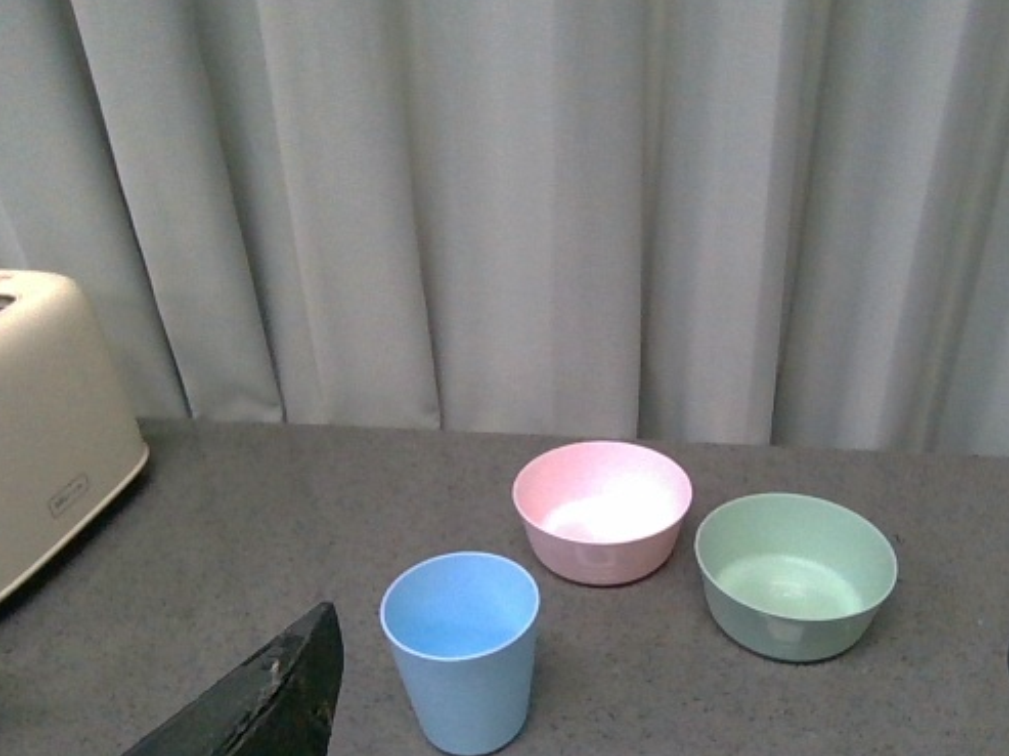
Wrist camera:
Horizontally in the photo, is the path from the blue cup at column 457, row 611 to the green bowl at column 799, row 574 to the right or to the left? Answer: Right.
Assess: is the blue cup narrow enough for a finger spread of 3 cm? True or false? Answer: False.
